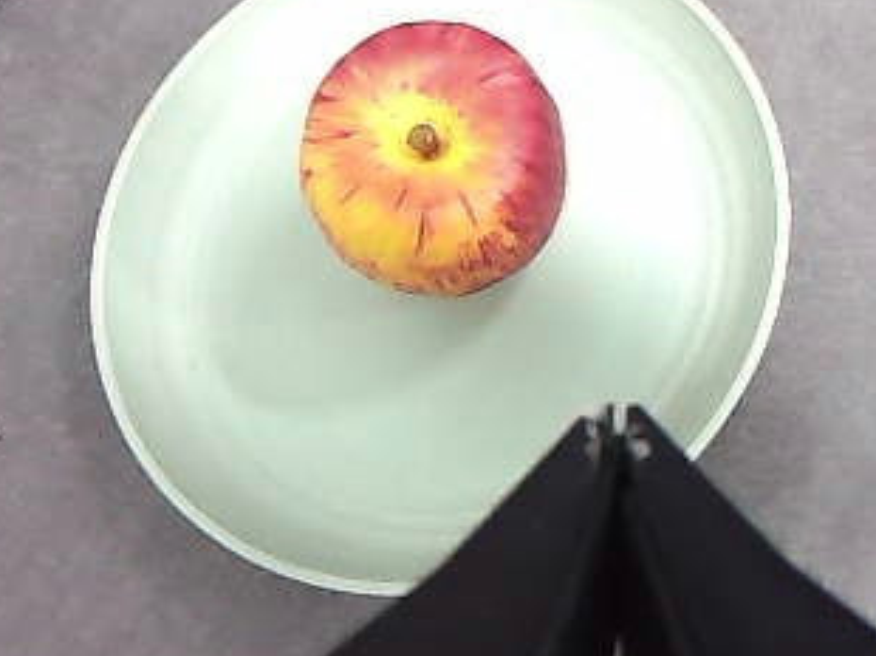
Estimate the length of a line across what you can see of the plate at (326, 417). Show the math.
True size ≈ 19.8 cm
Edges: (109, 390), (759, 86)
Apparent size = √((759 − 109)² + (390 − 86)²) = 718 px
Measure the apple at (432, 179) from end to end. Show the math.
True size ≈ 7.4 cm
Edges: (432, 21), (432, 292)
Apparent size = 292 − 21 = 271 px
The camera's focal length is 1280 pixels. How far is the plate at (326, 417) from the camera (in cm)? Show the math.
Depth = focal length × true size / apparent size = 1280 × 19.8 / 718 = 35.3 cm
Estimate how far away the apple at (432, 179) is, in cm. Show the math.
Depth = focal length × true size / apparent size = 1280 × 7.4 / 271 = 35.0 cm
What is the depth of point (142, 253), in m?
0.374
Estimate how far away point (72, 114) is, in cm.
42.0
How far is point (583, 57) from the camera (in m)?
0.394
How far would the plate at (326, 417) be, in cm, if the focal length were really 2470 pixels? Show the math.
Depth = focal length × true size / apparent size = 2470 × 19.8 / 718 = 68.1 cm
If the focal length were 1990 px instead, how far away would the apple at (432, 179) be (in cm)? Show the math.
Depth = focal length × true size / apparent size = 1990 × 7.4 / 271 = 54.3 cm
